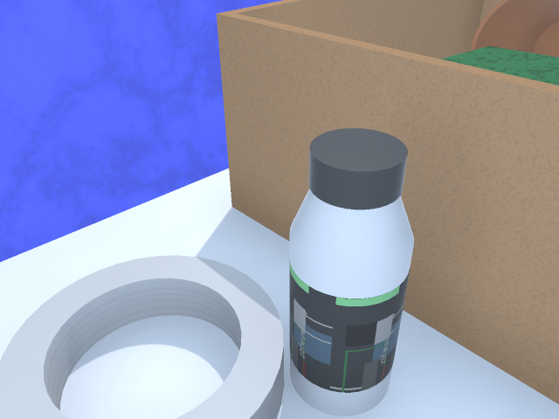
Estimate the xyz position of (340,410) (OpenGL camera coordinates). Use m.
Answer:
(0.024, -0.079, -0.189)

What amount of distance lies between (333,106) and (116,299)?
0.13m

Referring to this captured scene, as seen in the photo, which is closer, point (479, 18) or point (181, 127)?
point (479, 18)

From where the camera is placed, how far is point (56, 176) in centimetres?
60.5

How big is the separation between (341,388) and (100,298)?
4.43 inches

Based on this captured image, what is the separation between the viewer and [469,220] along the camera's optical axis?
0.19 metres

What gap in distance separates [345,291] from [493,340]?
91 mm

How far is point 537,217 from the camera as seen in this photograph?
17.0 cm

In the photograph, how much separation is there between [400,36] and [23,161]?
0.45 m

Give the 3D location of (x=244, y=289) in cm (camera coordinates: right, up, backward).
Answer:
(-1.5, -3.6, -21.7)

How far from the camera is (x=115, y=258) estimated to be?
0.901ft

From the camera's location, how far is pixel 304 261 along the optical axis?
0.518 feet

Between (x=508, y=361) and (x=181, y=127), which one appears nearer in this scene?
(x=508, y=361)

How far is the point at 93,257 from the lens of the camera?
0.28 meters

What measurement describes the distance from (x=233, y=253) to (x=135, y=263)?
61 mm

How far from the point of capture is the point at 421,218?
0.680 feet

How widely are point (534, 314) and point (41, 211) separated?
1.911 feet

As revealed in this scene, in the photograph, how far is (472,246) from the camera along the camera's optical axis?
0.19 metres

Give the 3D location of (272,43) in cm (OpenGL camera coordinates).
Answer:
(-0.4, 7.9, -23.1)

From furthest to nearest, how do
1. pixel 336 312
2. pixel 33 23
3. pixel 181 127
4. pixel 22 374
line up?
pixel 181 127 → pixel 33 23 → pixel 22 374 → pixel 336 312

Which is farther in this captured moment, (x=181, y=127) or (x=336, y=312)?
(x=181, y=127)

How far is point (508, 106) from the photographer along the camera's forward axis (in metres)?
0.16

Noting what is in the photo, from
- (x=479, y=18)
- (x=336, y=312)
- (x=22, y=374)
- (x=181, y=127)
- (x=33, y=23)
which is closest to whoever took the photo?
(x=336, y=312)
